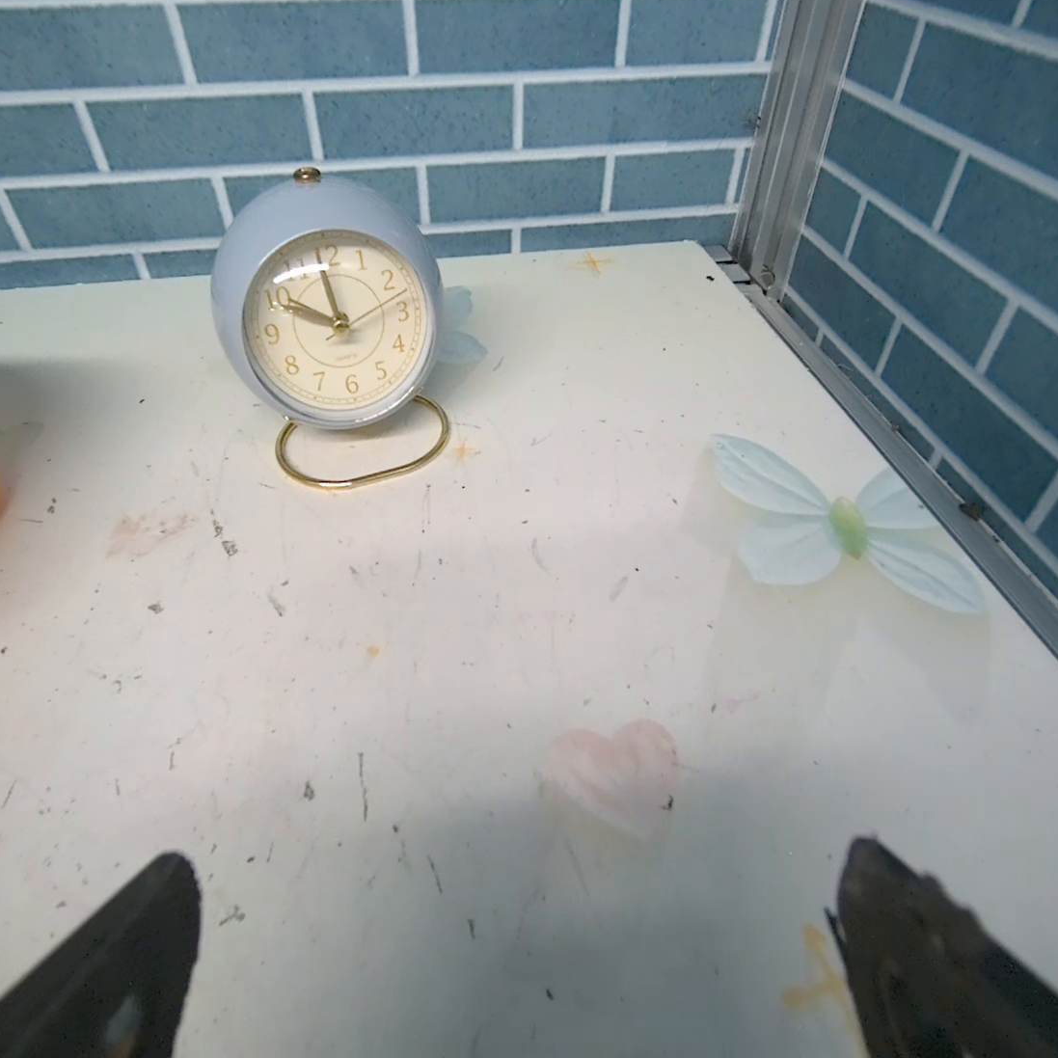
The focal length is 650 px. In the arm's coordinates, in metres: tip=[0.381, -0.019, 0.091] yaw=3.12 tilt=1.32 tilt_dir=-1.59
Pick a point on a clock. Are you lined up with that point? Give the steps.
Clock: at (337, 320)
Going straight down, the gripper lands at: (501, 1028)
Error right in the image ≈ -0.062 m
Error up in the image ≈ 0.185 m
Image right, in the arm's axes = (cos(yaw), sin(yaw)) = (cos(3.12), sin(3.12)) = (-1.000, 0.022)
Image up, in the arm's axes = (-sin(yaw), cos(yaw)) = (-0.022, -1.000)
Move = error right × image right + error up × image up = -0.062 × (-1.000, 0.022) + 0.185 × (-0.022, -1.000) = (0.058, -0.186) m
Target = tip + move = (0.381, -0.019) + (0.058, -0.186) = (0.439, -0.205) m
Distance to move = √(0.058² + (-0.186)²) = 0.195 m
Lined up (within 0.02 m)? 0.195 ≥ 0.02, so no
